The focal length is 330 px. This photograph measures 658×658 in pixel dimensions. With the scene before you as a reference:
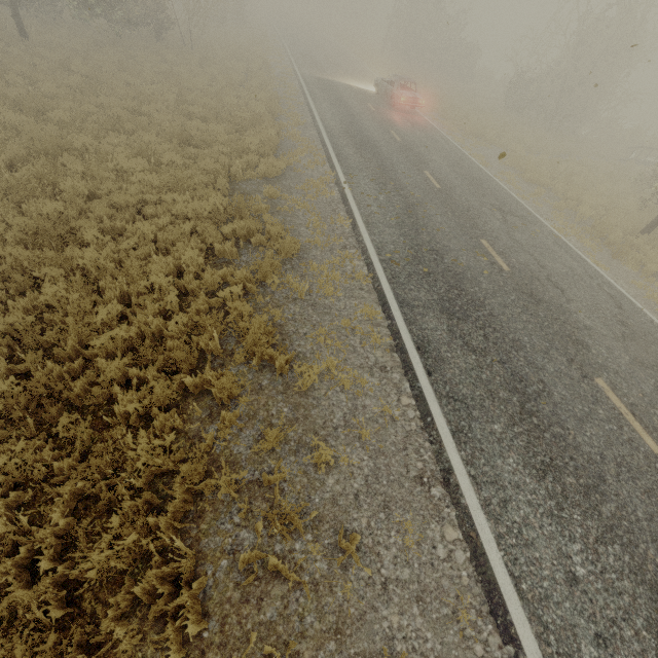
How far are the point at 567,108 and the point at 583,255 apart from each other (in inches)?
818

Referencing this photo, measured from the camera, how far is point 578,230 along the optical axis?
39.0 ft

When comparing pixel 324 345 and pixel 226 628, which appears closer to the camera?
pixel 226 628

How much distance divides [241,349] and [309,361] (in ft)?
4.10

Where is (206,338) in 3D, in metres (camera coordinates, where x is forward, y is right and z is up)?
(5.67, -2.12, -0.17)

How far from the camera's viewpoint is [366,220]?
9.66 m

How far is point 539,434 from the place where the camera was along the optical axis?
17.6ft

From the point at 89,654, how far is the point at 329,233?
8608 millimetres

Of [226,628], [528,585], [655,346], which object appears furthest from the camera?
[655,346]

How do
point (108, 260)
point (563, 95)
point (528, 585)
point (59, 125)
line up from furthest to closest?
point (563, 95) > point (59, 125) > point (108, 260) > point (528, 585)

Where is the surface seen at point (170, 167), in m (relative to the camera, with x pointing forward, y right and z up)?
(9.88, -4.77, 4.86)

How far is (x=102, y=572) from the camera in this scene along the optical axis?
333 cm

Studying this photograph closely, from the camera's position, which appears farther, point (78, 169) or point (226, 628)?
point (78, 169)

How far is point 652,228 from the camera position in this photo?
1222cm

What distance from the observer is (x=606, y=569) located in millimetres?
4148

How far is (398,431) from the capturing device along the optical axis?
17.3 ft

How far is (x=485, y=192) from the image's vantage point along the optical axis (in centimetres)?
1273

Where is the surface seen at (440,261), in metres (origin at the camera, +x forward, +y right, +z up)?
(8.59, 2.91, 1.76)

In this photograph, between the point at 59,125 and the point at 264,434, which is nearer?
the point at 264,434

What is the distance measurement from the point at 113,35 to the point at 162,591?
100ft

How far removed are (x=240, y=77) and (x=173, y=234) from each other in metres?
16.7
